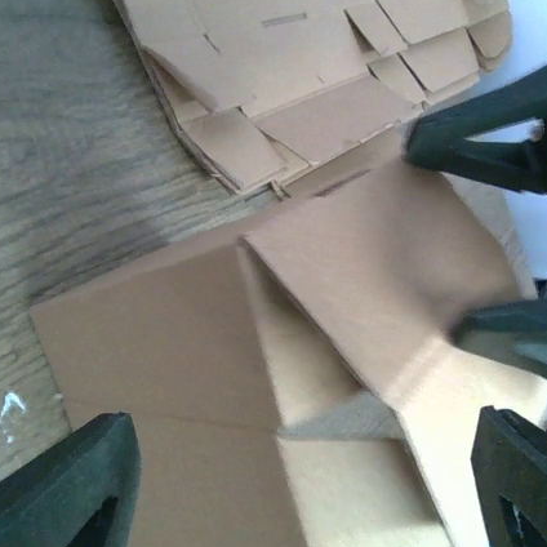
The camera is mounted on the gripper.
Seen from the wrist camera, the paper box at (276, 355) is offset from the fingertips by 0.7 centimetres to the left.
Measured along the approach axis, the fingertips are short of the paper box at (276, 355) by 2.9 centimetres.
